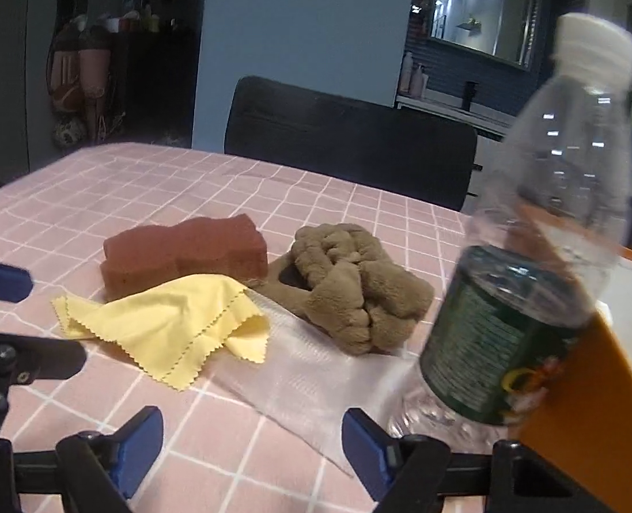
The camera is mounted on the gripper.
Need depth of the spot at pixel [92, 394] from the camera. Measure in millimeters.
211 millimeters
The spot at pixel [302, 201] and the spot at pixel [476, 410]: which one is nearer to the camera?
The spot at pixel [476, 410]
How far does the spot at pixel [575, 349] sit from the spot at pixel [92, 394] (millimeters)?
248 millimeters
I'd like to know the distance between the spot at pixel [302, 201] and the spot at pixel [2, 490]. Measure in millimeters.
495 millimeters
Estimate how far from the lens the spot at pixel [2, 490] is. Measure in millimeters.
52 millimeters
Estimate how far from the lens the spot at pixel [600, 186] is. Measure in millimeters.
127 millimeters
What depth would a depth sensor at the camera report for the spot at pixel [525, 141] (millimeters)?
144 millimeters
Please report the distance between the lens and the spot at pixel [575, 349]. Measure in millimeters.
162 millimeters
